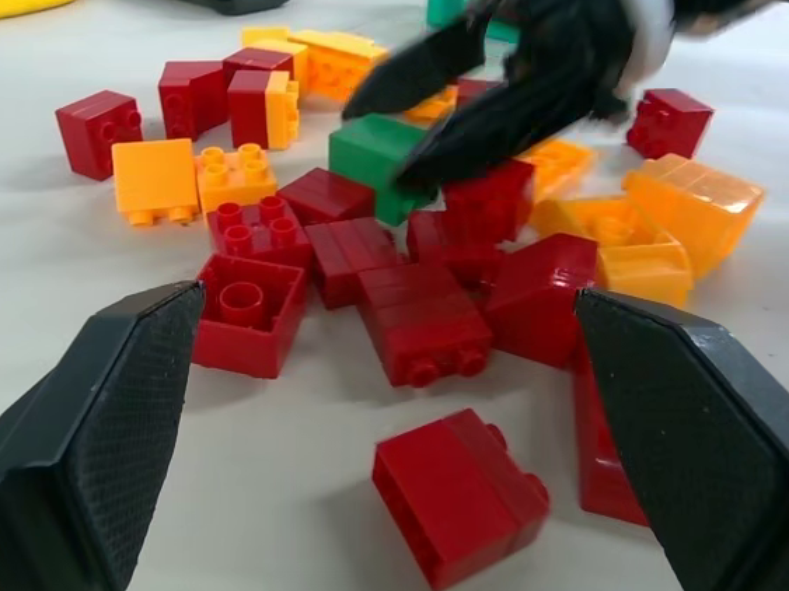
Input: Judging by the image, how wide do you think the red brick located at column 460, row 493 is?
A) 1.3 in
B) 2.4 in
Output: A
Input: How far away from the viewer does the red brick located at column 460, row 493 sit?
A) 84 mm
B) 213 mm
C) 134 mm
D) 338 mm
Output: C
